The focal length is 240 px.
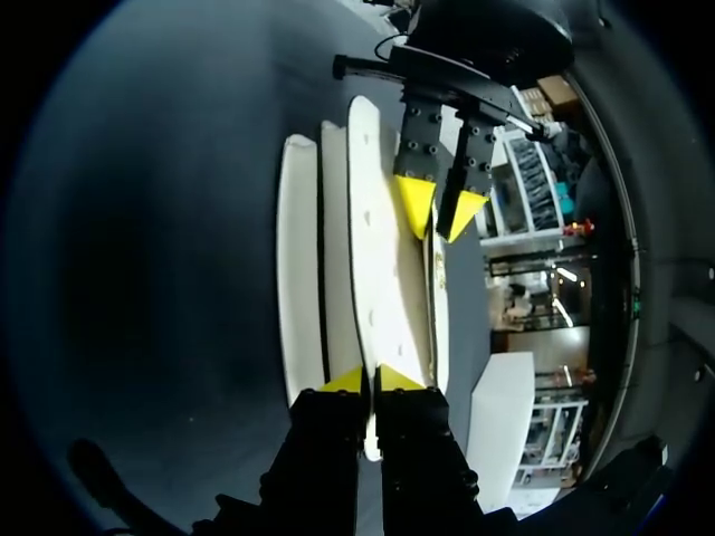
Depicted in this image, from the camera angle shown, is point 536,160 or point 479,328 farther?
point 536,160

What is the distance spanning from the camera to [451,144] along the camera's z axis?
0.478 metres

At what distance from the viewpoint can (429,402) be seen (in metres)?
0.073

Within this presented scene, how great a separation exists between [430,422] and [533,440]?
3653 mm

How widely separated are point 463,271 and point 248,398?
1.397ft

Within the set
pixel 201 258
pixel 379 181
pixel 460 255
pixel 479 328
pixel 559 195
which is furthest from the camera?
pixel 559 195

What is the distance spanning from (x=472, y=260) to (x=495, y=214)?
2.172 metres

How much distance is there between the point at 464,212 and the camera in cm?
13.7

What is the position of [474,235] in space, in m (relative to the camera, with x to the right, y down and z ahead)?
(0.281, -0.113, 0.586)

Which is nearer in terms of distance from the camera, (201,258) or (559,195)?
(201,258)

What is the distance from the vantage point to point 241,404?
9.7 cm

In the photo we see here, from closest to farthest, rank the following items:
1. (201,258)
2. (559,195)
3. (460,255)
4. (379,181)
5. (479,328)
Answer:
(201,258), (379,181), (460,255), (479,328), (559,195)

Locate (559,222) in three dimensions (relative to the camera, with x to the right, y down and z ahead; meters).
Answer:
(1.913, -0.548, 1.779)

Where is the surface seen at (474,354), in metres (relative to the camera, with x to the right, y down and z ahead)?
(0.236, 0.175, 0.477)

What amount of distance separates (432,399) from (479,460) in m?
0.574

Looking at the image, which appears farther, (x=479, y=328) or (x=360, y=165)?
(x=479, y=328)

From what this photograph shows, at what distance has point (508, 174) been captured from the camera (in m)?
2.173

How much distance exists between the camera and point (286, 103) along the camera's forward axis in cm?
13.7

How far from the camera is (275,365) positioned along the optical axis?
0.118 metres

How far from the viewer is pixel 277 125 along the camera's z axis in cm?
13.1

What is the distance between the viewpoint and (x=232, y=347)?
100 mm

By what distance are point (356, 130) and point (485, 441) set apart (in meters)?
0.609

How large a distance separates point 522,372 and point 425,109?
0.621 metres
